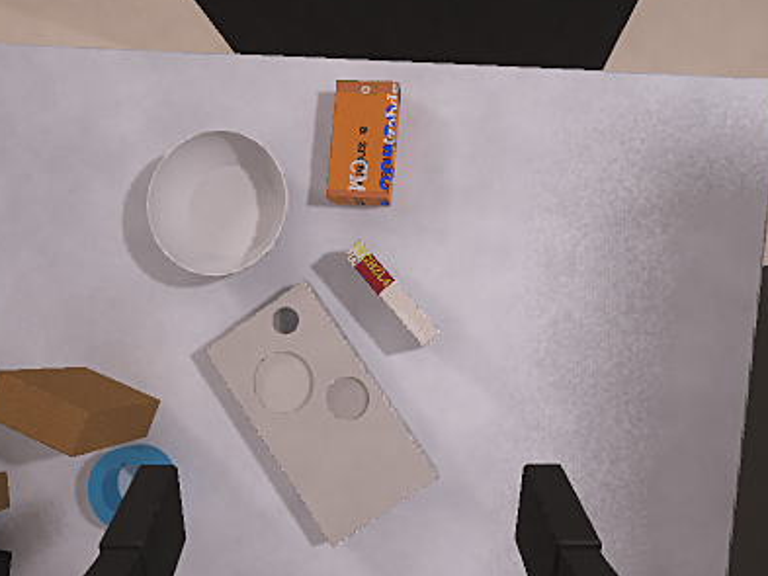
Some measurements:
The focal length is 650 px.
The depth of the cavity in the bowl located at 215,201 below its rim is 1.0 inches.
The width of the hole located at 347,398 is 1.0 inches.
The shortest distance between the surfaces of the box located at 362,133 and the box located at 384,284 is 1.0 inches.
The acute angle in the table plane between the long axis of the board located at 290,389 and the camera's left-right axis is 55 deg.
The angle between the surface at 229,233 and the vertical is 90 deg.
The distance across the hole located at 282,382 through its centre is 1.5 inches.
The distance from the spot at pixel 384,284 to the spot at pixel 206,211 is 5.0 inches.
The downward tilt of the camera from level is 81 deg.
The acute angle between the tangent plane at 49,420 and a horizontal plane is 0 deg.
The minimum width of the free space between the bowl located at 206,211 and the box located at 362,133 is 0.9 inches.
